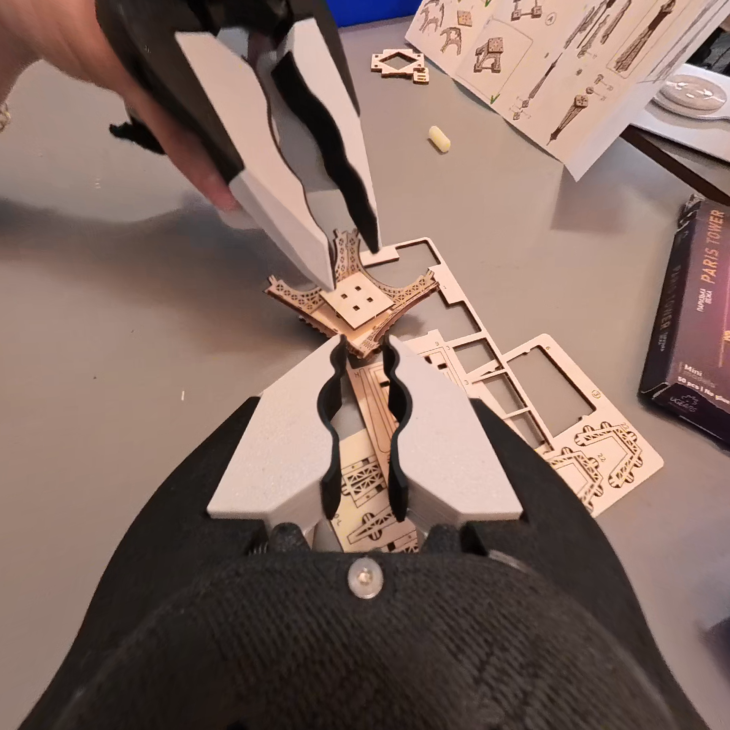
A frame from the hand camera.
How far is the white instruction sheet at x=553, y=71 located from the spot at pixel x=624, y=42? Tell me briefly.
Roughly 4.9 centimetres in a straight line.

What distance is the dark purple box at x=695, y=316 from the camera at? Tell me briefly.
18.3 centimetres.

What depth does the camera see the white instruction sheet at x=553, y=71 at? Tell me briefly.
About 26.4 centimetres.

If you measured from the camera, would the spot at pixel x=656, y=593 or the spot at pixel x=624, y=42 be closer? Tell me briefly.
The spot at pixel x=656, y=593, by the look of it.

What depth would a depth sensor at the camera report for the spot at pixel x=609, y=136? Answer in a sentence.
The depth is 20.7 centimetres.

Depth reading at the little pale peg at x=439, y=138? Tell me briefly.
About 27.1 centimetres from the camera.

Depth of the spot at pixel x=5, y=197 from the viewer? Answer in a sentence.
I'd estimate 23.4 centimetres.

